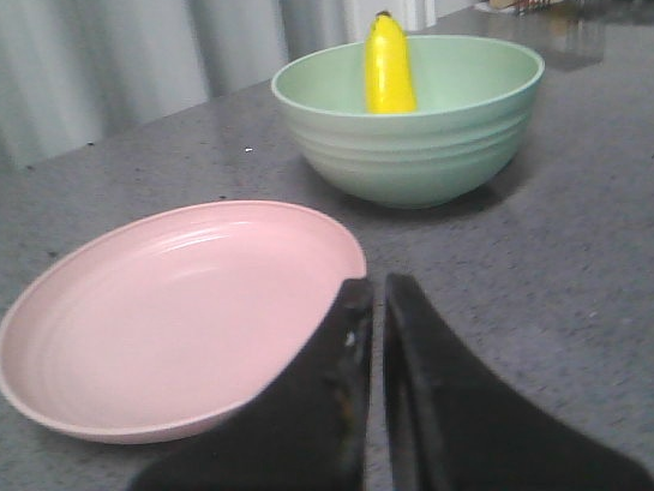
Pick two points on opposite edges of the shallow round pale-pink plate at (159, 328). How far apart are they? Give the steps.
Real size ≈ 19.0 cm
Edge pixels: (19, 411), (339, 224)
Apparent size = √((339 - 19)² + (411 - 224)²) = 371 px
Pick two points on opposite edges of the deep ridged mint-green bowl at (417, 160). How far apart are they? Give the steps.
Real size ≈ 15.8 cm
Edge pixels: (294, 137), (530, 107)
Apparent size = √((530 - 294)² + (137 - 107)²) = 238 px
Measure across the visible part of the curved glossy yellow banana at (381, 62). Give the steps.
Real size ≈ 3.5 cm
Edge pixels: (365, 63), (408, 61)
Apparent size = √((408 - 365)² + (63 - 61)²) = 43 px
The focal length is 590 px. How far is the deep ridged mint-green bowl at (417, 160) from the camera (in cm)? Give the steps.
Distance from the camera = focal length × real size / apparent size = 590 × 15.8 / 238 = 39.2 cm
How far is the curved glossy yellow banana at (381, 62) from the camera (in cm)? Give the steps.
Distance from the camera = focal length × real size / apparent size = 590 × 3.5 / 43 = 48.0 cm
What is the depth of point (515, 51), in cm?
46.5
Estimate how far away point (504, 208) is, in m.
0.441
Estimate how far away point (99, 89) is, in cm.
64.6
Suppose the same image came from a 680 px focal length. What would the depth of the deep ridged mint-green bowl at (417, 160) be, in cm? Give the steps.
Distance from the camera = focal length × real size / apparent size = 680 × 15.8 / 238 = 45.1 cm
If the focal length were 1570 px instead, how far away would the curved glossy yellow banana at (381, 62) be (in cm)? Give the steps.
Distance from the camera = focal length × real size / apparent size = 1570 × 3.5 / 43 = 127.8 cm
